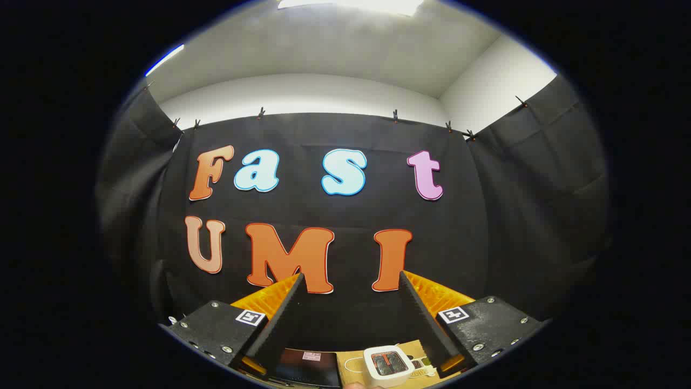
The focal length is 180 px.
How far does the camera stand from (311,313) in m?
0.527

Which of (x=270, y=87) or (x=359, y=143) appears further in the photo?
(x=270, y=87)

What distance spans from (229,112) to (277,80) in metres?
0.947

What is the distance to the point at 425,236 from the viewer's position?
2.133 feet

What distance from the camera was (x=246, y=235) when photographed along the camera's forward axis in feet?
1.937

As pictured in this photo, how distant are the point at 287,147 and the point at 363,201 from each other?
43.5cm

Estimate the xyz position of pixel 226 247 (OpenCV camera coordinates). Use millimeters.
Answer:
(-504, 214, 567)

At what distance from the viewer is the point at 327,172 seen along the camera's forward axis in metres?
0.697

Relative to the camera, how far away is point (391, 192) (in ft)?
2.279

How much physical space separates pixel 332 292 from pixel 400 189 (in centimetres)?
53.0

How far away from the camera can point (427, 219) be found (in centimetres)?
67.5

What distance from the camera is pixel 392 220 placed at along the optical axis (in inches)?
26.00

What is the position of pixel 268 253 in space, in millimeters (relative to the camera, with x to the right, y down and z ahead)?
(-303, 218, 578)

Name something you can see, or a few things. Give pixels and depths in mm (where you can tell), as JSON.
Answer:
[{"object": "small pale sticker", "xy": [312, 356]}, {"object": "bright ceiling light panel", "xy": [350, 0]}, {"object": "black cloth booth wall", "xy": [485, 216], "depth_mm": 716}]

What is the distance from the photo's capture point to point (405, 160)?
754mm

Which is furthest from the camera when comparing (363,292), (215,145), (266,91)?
(266,91)

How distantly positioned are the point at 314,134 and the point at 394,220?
567mm

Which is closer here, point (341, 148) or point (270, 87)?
point (341, 148)
